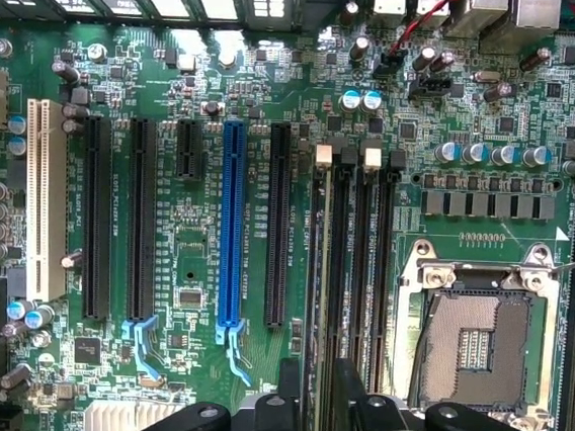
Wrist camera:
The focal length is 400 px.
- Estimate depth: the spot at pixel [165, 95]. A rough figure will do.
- 18 centimetres
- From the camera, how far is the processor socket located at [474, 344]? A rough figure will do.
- 19 centimetres
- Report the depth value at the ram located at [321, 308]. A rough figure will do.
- 18 centimetres
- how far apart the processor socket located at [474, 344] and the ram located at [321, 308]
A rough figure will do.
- 7 centimetres
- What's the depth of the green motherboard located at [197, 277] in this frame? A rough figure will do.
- 18 centimetres
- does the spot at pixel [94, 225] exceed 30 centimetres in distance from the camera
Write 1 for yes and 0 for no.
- 0
